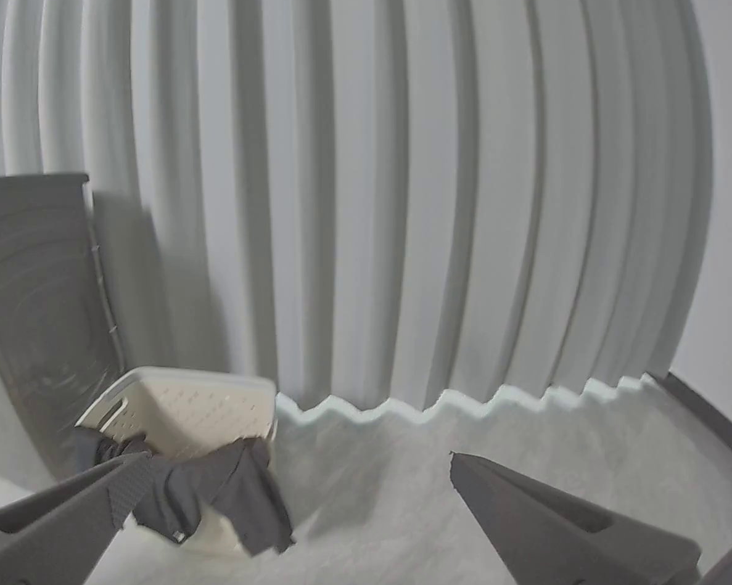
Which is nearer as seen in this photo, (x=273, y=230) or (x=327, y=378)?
(x=273, y=230)

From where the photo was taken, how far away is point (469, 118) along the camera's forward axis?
84.3cm

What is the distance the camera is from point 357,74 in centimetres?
76.4

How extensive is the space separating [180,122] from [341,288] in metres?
0.691

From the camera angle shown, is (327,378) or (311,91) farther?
(327,378)

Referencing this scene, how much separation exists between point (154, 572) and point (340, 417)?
74.2 cm

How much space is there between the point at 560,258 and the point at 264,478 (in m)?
1.049

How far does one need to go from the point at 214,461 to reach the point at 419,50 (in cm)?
107.1

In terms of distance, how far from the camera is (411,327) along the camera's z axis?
1.027 metres

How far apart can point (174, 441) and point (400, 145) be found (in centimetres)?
101.8

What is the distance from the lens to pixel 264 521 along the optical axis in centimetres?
41.4

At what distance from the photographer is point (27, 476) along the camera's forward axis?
1.493 ft

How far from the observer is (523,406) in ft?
3.852

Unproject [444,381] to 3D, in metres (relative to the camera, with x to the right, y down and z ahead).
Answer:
(0.292, 0.320, 1.153)

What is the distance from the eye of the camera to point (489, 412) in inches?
44.72

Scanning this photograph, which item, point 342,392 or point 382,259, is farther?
point 342,392

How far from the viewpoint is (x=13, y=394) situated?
38.5 centimetres

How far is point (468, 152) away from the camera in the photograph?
0.872 m

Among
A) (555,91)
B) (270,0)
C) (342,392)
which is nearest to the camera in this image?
(270,0)

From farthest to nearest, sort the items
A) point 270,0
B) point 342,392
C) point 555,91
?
point 342,392, point 555,91, point 270,0

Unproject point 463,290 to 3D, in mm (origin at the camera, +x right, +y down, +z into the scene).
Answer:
(313, -8, 1033)

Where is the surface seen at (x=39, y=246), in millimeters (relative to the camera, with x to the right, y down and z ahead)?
(-709, -107, 470)

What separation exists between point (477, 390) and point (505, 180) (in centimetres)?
70.8
